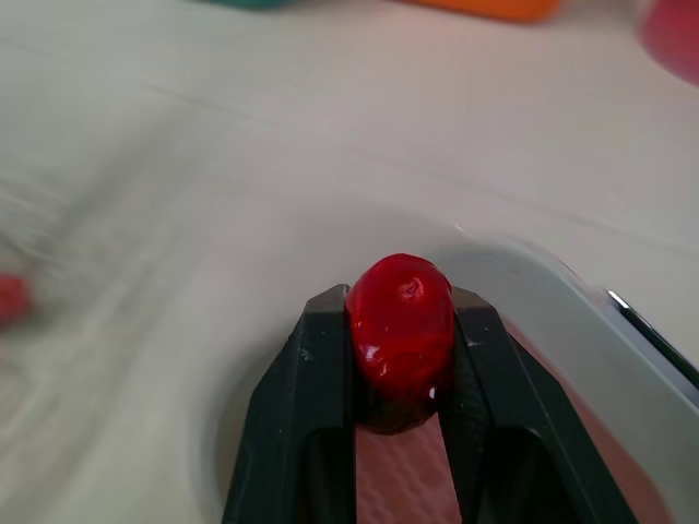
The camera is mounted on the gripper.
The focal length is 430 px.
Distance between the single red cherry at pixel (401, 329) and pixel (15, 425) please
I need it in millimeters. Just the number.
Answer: 230
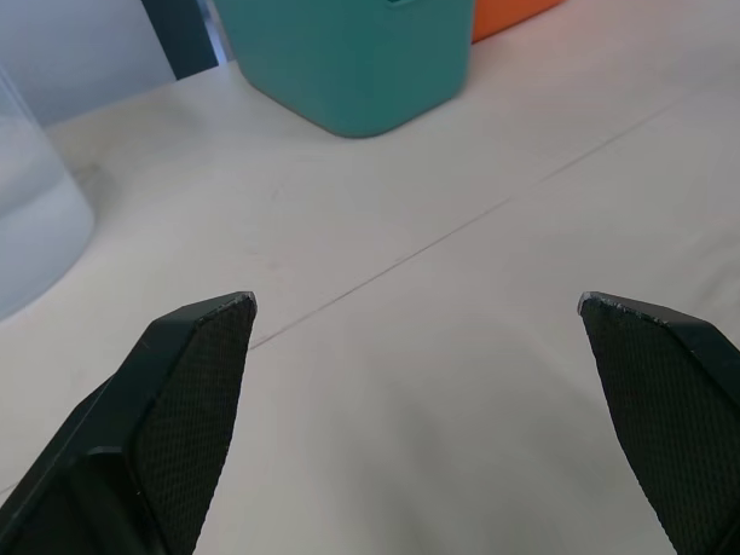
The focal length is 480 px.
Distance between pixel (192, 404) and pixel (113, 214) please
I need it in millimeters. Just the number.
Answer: 348
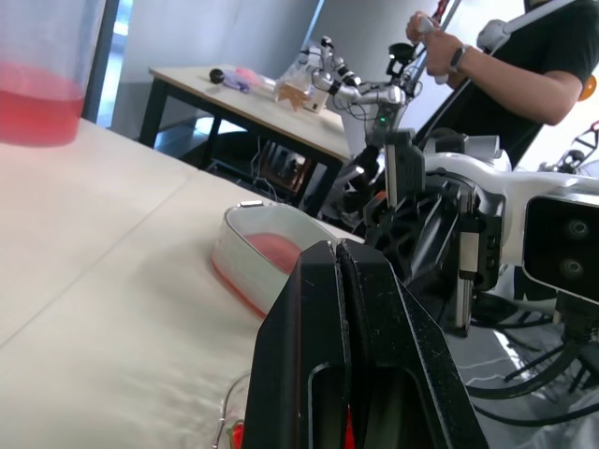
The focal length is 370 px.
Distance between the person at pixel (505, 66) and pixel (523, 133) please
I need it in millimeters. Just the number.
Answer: 171
